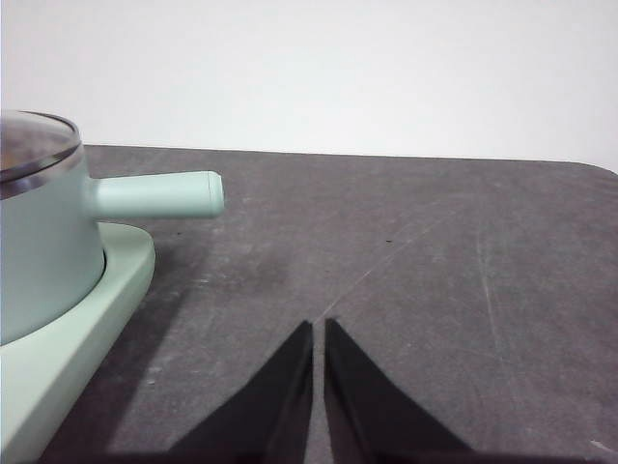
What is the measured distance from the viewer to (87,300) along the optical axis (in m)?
0.273

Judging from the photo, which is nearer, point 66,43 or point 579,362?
point 579,362

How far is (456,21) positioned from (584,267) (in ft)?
1.301

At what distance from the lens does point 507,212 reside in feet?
1.787

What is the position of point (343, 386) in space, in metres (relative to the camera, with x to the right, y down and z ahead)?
(0.005, 0.031, 0.086)

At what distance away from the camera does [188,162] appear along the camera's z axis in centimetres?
67.0

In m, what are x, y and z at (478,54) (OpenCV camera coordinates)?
(0.241, -0.262, 0.651)

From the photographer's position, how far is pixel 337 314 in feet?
1.170

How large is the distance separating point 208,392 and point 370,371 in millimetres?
222

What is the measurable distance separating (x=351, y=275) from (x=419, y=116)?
0.390m

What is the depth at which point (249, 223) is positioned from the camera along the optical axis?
497mm

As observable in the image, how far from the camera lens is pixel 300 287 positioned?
389mm

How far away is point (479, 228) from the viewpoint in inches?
19.73

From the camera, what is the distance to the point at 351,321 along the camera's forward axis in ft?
1.147

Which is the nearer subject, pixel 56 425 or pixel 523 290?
pixel 56 425

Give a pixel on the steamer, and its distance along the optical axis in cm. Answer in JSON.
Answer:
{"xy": [43, 242], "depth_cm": 24.1}

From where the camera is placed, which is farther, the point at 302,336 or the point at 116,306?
the point at 116,306

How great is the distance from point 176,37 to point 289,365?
67.5 cm
